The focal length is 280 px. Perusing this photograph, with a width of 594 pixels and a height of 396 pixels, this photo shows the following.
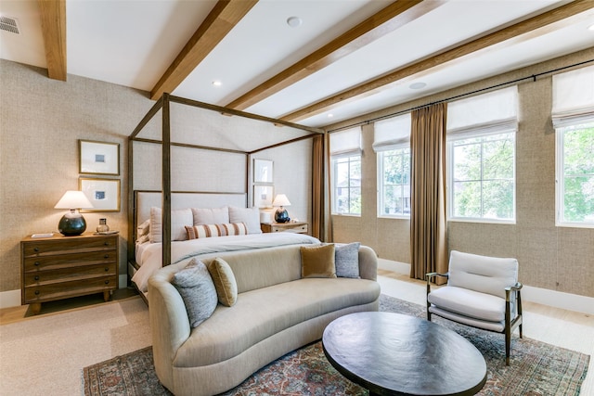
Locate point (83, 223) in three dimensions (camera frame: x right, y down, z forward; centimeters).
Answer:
(-269, 32, 348)

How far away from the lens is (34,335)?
2.62m

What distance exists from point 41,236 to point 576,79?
254 inches

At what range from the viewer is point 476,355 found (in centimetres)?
164

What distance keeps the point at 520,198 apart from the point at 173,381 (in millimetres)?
4308

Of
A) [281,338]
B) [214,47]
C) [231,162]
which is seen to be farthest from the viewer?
[231,162]

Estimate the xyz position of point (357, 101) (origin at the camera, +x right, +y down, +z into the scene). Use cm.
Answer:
(102, -162, 462)

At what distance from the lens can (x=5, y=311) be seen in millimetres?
3215

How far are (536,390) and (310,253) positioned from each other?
6.71ft

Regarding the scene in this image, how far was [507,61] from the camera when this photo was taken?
3.36 meters

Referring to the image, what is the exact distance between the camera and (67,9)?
2.44 metres

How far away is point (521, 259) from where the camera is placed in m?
3.60

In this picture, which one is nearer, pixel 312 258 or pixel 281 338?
pixel 281 338

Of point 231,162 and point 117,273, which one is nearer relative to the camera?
point 117,273

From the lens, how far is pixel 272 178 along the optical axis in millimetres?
5703

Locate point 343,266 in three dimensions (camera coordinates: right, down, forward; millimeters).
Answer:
(528, 773, 3098)

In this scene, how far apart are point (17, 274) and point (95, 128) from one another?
2.07 m

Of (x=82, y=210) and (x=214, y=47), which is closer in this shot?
(x=214, y=47)

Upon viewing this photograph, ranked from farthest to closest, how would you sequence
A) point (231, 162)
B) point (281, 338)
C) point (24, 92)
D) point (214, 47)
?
1. point (231, 162)
2. point (24, 92)
3. point (214, 47)
4. point (281, 338)

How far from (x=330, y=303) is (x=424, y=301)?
1.68 m

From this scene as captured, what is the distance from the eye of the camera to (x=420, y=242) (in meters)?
4.46

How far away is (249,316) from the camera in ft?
6.75

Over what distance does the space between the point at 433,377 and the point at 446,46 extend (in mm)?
3158
